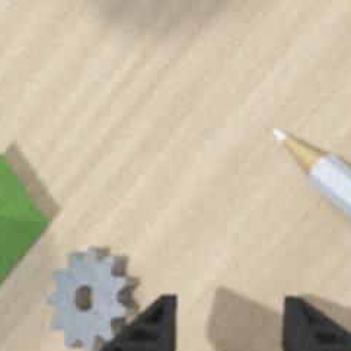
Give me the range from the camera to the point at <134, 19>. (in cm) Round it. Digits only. 22
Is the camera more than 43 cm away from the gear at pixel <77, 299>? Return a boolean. false
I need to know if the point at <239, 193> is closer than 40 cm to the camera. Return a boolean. true
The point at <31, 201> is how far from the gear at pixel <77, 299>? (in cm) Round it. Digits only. 5
